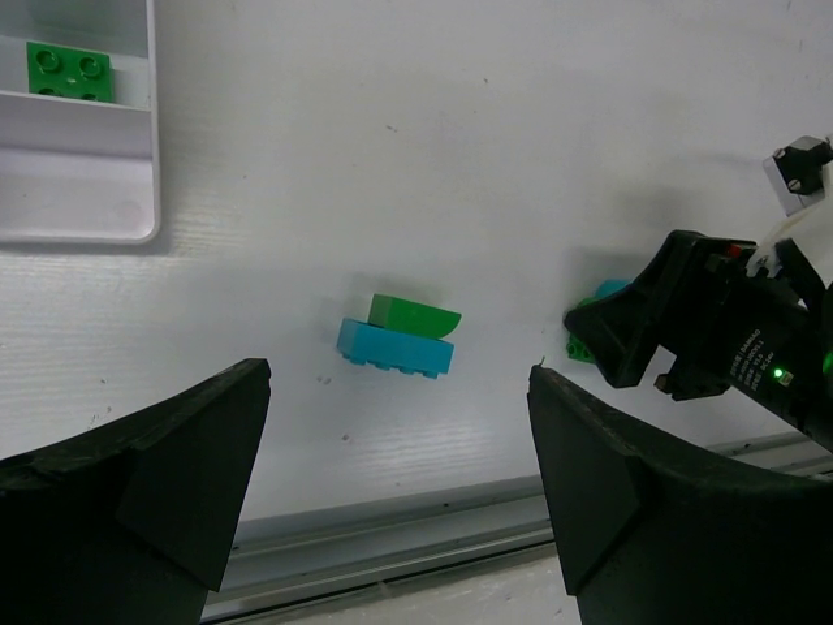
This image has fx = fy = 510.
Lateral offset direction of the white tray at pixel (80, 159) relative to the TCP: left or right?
left

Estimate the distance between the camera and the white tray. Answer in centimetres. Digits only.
25.1

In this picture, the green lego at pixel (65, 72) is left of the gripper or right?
left

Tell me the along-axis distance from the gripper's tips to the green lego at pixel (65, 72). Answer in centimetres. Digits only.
14.7

